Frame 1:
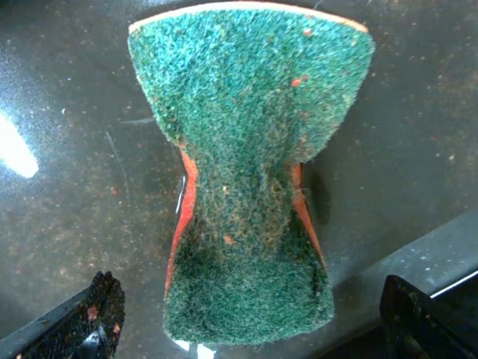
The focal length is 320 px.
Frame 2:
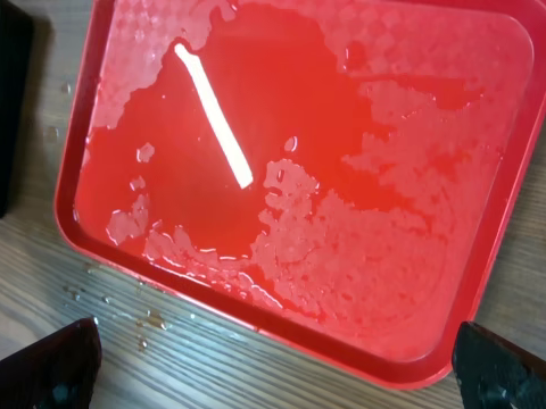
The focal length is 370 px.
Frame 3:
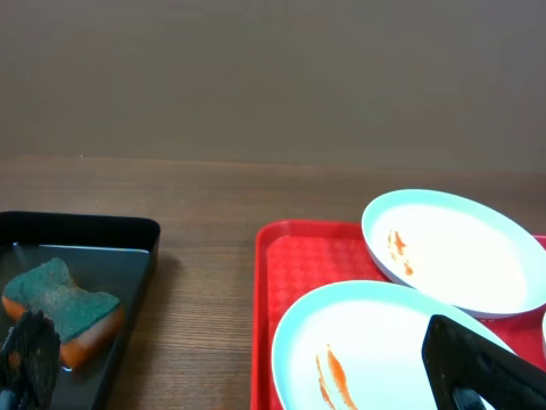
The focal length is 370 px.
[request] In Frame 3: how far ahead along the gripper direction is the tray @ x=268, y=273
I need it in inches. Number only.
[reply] 9.1
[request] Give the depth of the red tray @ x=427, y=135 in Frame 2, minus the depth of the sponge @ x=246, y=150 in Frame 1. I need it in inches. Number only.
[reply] 7.9
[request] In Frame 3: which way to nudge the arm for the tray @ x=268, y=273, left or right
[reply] right
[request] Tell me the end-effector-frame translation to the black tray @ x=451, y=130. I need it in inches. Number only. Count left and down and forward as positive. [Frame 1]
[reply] -2.8, -1.5, 1.6
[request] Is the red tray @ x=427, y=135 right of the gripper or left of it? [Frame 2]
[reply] right
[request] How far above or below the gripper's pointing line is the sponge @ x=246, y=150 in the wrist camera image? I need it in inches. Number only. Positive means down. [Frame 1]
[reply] -1.8
